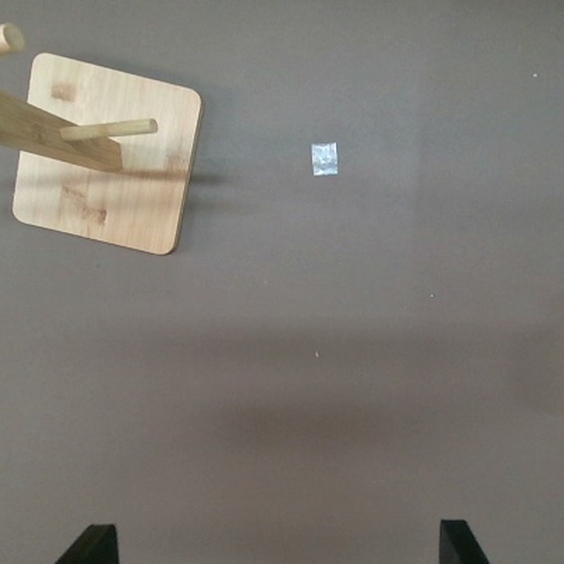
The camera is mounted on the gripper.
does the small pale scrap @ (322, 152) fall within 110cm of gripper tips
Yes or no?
Yes.
